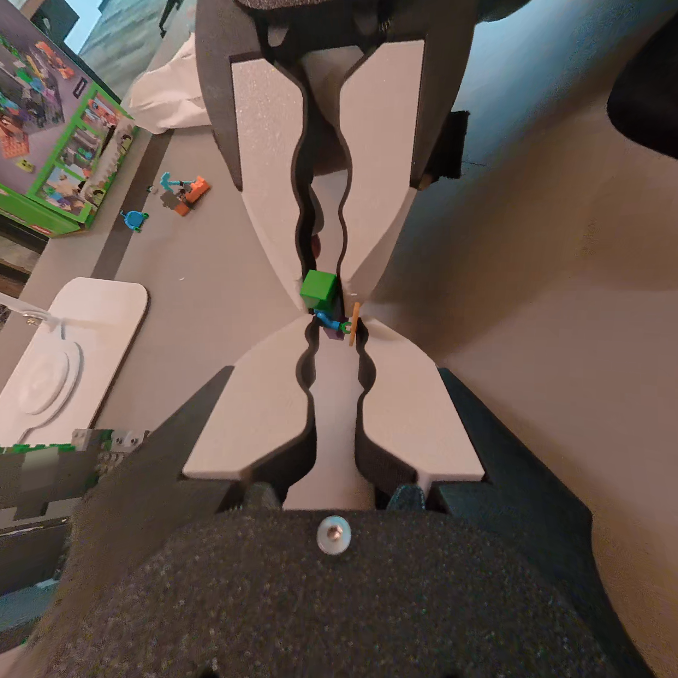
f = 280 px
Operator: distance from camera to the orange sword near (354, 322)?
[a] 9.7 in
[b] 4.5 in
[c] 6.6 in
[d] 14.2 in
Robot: b
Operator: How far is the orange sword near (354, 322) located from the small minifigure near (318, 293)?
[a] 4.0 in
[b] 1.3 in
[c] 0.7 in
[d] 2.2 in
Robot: c
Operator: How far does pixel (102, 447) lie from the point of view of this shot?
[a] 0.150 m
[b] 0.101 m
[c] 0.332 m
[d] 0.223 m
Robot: d
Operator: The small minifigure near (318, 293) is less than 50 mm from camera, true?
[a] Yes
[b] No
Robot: b
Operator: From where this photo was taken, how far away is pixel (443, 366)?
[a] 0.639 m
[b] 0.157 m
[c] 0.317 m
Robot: b
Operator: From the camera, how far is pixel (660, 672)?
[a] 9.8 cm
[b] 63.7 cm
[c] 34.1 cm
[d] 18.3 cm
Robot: a
